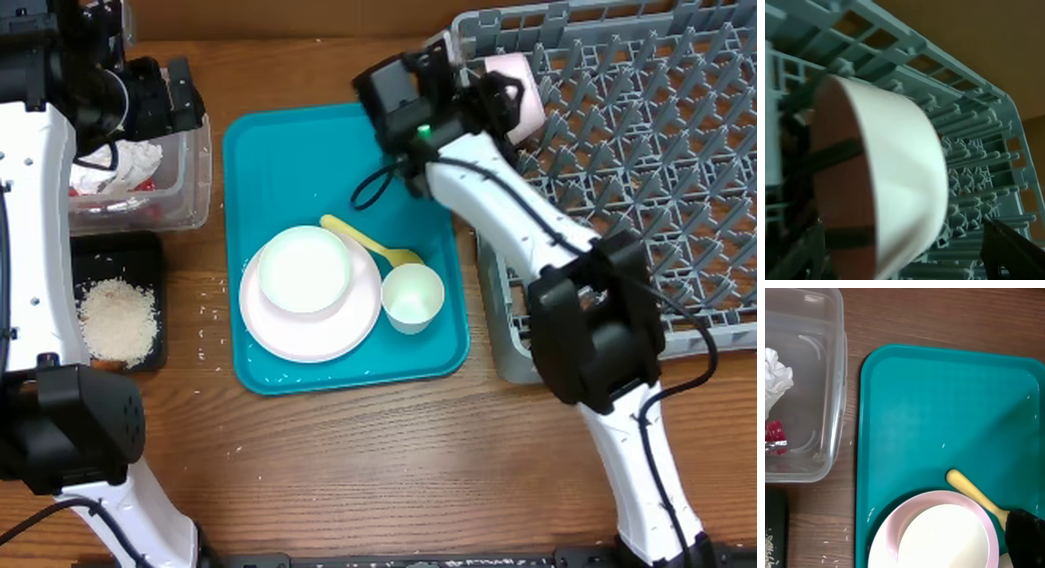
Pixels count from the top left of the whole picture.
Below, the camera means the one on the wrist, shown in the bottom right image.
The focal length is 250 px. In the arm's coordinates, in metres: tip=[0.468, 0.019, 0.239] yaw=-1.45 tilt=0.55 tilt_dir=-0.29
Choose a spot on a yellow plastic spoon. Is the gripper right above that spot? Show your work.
Yellow plastic spoon: pixel (975, 495)
Where the gripper would land: (841, 461)
Error right in the image ≈ 0.189 m
Error up in the image ≈ -0.049 m
Image right, in the arm's axes = (cos(yaw), sin(yaw)) = (cos(-1.45), sin(-1.45)) = (0.121, -0.993)
Image up, in the arm's axes = (-sin(yaw), cos(yaw)) = (0.993, 0.121)
Move = error right * image right + error up * image up = 0.189 * (0.121, -0.993) + (-0.049) * (0.993, 0.121) = (-0.026, -0.194) m
Target = tip + move = (0.468, 0.019) + (-0.026, -0.194) = (0.442, -0.175) m
Distance to move = sqrt((-0.026)^2 + (-0.194)^2) = 0.196 m
Lined up (within 0.02 m)? 0.196 >= 0.02, so no
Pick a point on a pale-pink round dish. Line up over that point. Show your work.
Pale-pink round dish: pixel (944, 533)
Where the gripper would land: (841, 461)
Error right in the image ≈ 0.144 m
Error up in the image ≈ -0.101 m
Image right, in the arm's axes = (cos(yaw), sin(yaw)) = (cos(-1.45), sin(-1.45)) = (0.121, -0.993)
Image up, in the arm's axes = (-sin(yaw), cos(yaw)) = (0.993, 0.121)
Move = error right * image right + error up * image up = 0.144 * (0.121, -0.993) + (-0.101) * (0.993, 0.121) = (-0.083, -0.155) m
Target = tip + move = (0.468, 0.019) + (-0.083, -0.155) = (0.385, -0.136) m
Distance to move = sqrt((-0.083)^2 + (-0.155)^2) = 0.176 m
Lined up to begin with (within 0.02 m)? 0.176 >= 0.02, so no
